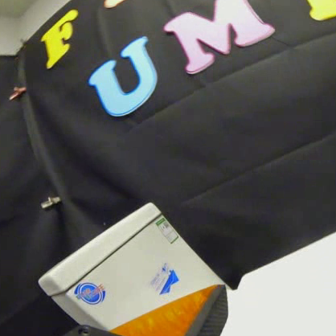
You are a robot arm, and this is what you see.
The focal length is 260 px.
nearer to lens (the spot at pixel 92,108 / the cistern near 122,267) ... the cistern near 122,267
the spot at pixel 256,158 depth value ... 84.5 centimetres
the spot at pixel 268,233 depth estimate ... 88.8 centimetres
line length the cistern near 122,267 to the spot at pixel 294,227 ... 67.3 centimetres
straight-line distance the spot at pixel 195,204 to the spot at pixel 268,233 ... 29.7 centimetres
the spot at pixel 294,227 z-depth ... 84.5 centimetres
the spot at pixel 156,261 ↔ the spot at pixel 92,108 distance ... 83.6 centimetres
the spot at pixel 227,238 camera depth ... 95.9 centimetres
